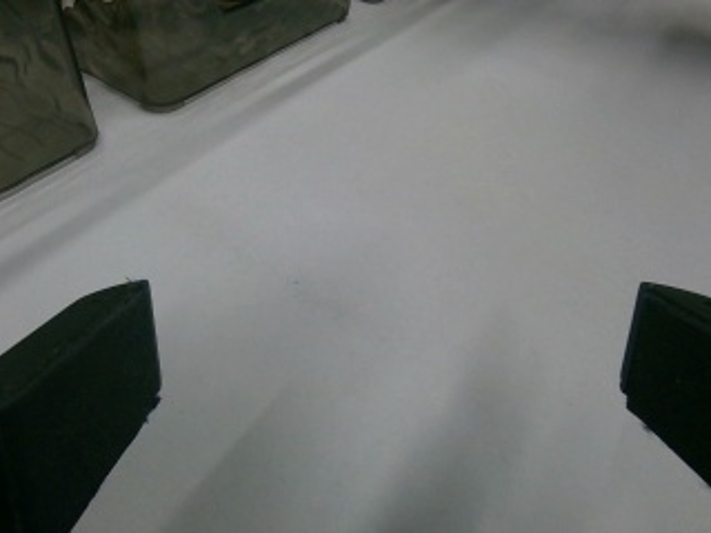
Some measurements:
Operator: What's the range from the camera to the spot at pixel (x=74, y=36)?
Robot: ~19.9 centimeters
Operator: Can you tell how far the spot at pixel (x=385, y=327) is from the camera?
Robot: ~15.1 centimeters
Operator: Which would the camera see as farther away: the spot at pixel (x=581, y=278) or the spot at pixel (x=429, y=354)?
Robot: The spot at pixel (x=581, y=278)
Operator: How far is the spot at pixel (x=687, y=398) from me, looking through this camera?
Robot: ~7.7 centimeters
